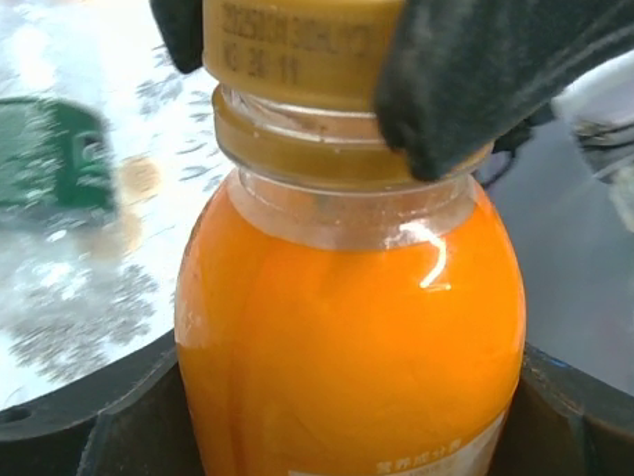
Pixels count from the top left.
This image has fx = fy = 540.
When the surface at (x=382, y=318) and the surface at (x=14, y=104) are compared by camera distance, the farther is the surface at (x=14, y=104).
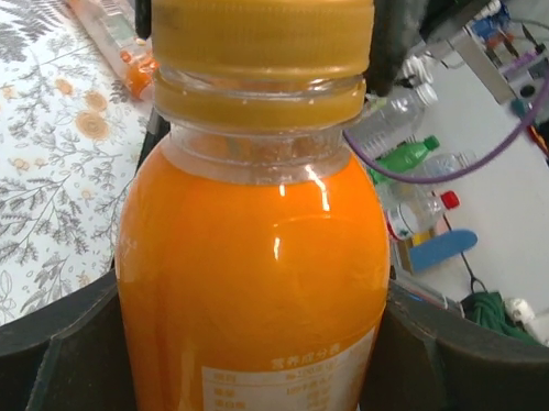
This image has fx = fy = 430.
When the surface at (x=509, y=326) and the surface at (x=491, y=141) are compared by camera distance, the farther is the surface at (x=491, y=141).
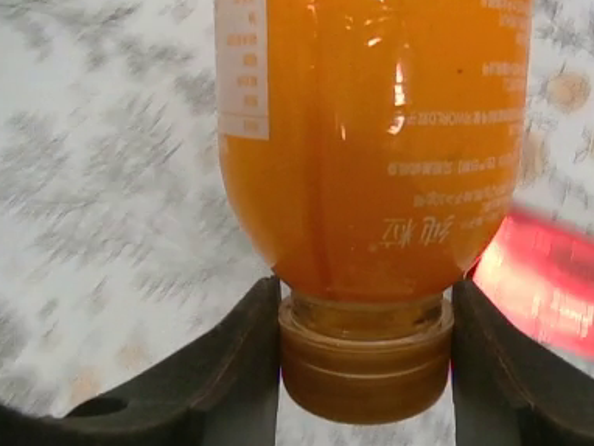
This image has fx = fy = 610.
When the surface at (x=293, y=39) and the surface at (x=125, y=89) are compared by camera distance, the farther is the surface at (x=125, y=89).
